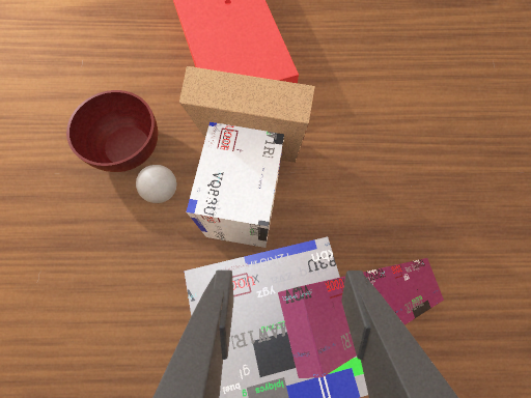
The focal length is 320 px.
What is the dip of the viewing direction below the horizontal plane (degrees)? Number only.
72
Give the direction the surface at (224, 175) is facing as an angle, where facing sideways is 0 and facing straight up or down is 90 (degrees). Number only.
90
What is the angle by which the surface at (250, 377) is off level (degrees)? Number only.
0
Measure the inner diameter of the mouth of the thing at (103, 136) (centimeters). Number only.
8.1
